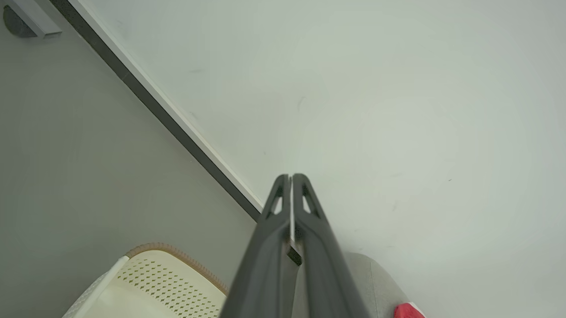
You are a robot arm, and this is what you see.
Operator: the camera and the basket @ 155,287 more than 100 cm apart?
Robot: No.
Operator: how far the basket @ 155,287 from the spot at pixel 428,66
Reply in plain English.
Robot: Just about 71.2 cm.
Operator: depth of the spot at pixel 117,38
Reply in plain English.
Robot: Somewhere near 59.1 cm.
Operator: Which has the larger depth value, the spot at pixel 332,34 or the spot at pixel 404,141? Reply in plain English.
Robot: The spot at pixel 404,141, I'd say.
